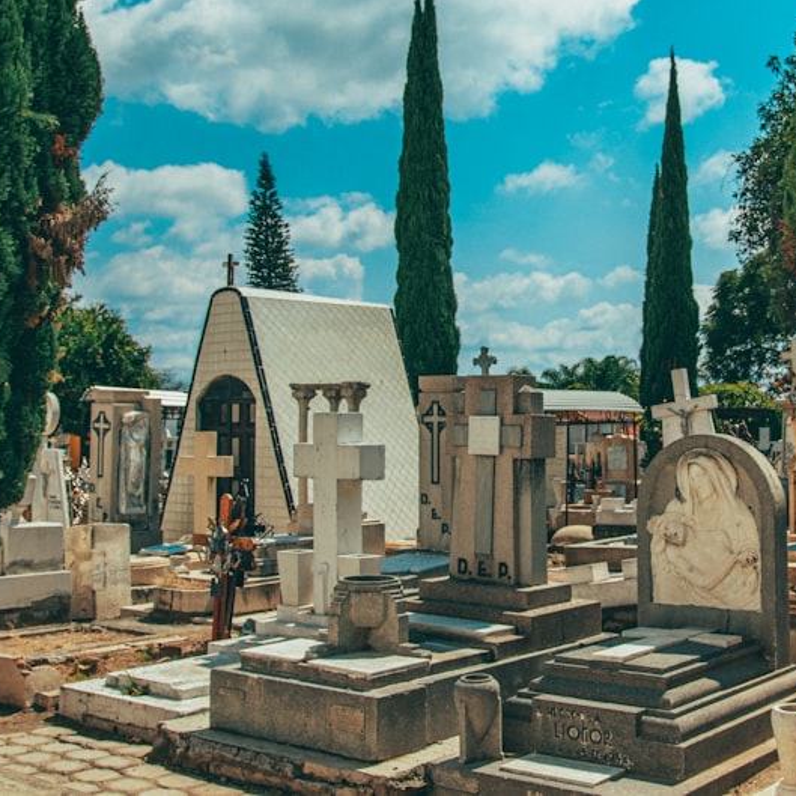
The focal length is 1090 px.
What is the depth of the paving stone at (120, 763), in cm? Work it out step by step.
Endpoints: (94, 760), (140, 764)
Actual span: about 30.1 cm
Span in pixels = sqrt((140 - 94)^2 + (764 - 760)^2) = 46 px
Depth = focal length * actual span / span in pixels = 1090 * 30.1 / 46 = 713.2 cm
